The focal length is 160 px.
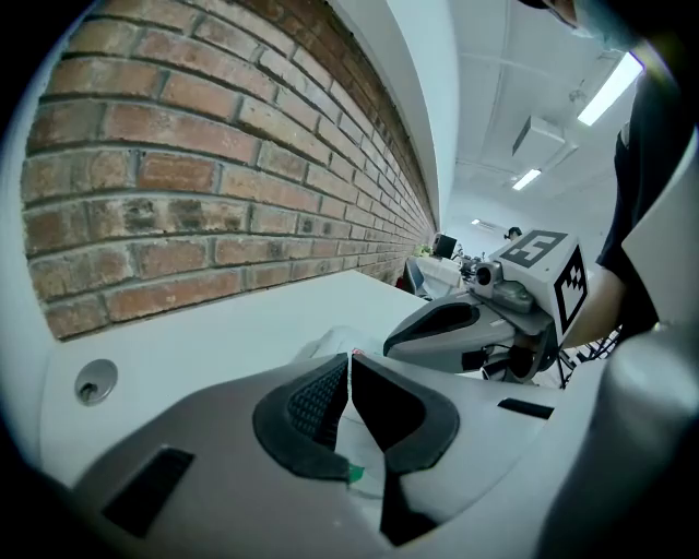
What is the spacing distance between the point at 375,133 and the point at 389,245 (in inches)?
25.56

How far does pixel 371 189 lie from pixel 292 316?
55.0cm

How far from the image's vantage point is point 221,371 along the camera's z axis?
15.3cm

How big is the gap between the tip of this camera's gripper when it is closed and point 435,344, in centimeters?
5.7

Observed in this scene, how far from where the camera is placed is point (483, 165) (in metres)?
2.543

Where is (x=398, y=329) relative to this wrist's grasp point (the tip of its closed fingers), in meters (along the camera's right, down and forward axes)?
(0.038, -0.003, 0.042)

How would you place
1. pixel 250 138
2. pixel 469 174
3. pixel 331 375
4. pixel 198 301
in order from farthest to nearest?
pixel 469 174, pixel 198 301, pixel 250 138, pixel 331 375

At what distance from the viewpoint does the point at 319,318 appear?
0.323 metres

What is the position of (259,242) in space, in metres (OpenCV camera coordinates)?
(-0.181, -0.069, 0.300)

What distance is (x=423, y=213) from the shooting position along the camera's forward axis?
175.6 cm

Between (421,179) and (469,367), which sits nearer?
(469,367)

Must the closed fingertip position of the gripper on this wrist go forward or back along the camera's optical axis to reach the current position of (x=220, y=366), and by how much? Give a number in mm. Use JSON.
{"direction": "forward", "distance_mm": 48}

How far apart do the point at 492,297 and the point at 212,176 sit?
38.4 centimetres

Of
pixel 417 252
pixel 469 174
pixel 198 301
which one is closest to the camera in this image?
pixel 198 301

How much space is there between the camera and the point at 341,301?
1.341 ft

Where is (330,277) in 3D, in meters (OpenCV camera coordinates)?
(-0.067, 0.001, 0.539)

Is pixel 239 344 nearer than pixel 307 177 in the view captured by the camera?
Yes

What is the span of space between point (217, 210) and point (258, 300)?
186 mm

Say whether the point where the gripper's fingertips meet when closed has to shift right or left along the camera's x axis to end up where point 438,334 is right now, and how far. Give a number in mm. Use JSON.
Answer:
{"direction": "right", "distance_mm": 63}

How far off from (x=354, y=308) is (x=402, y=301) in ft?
0.631

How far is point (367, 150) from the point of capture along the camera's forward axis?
18.85 inches

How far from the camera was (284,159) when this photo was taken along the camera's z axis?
10.66 inches

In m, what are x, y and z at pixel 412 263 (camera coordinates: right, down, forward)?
(0.443, -0.100, 1.143)

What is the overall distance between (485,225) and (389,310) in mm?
4594

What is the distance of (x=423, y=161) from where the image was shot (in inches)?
33.65

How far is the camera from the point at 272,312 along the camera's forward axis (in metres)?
0.293

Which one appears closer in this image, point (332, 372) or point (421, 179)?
point (332, 372)
